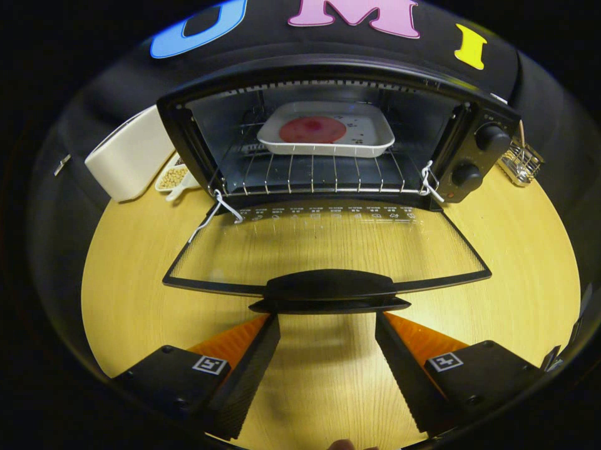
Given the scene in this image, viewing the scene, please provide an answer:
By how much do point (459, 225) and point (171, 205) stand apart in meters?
0.445

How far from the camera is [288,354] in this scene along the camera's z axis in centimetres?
15.7

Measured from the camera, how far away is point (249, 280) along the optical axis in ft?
0.674

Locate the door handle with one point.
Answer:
[330, 289]

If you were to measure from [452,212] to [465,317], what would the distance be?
0.555ft

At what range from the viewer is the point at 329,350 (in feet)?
0.510

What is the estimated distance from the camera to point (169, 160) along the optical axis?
1.288ft

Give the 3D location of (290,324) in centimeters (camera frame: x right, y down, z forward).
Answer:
(-1.2, 10.8, 17.5)

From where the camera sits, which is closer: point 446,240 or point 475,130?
point 475,130

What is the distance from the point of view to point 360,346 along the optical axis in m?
0.154

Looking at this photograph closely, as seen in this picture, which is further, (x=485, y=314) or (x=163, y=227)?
(x=163, y=227)

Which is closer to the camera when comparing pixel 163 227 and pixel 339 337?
pixel 339 337

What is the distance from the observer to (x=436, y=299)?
0.552 ft

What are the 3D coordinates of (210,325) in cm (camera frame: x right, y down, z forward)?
(-10.2, 12.1, 18.1)

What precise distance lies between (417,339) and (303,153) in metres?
0.210

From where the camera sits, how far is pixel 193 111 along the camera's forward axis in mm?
153

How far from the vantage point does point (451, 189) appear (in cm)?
20.0

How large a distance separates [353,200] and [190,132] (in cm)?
21.6
